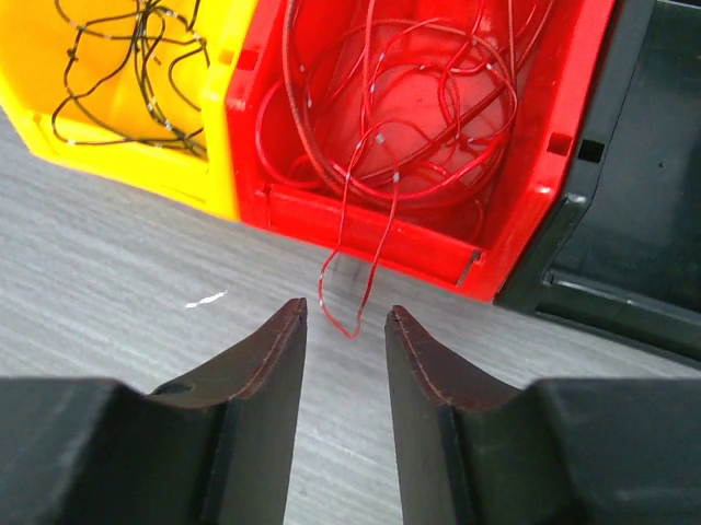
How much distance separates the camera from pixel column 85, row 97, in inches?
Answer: 8.7
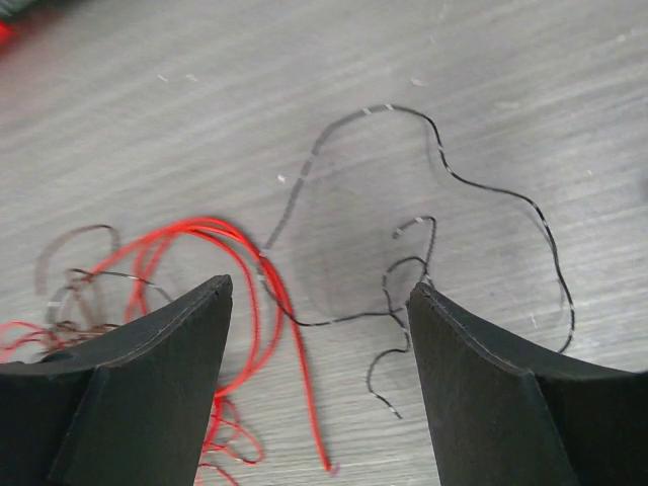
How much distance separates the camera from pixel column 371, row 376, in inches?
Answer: 9.0
